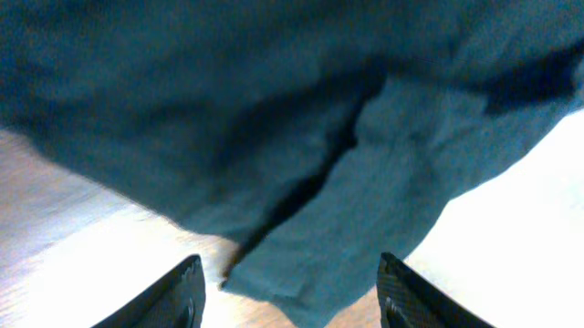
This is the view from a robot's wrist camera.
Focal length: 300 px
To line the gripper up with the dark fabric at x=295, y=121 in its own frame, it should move 2 millimeters to the right and 37 millimeters up.
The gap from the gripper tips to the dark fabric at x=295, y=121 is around 54 millimeters.
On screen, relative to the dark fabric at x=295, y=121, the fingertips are lower.
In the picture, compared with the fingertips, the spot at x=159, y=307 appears lower.
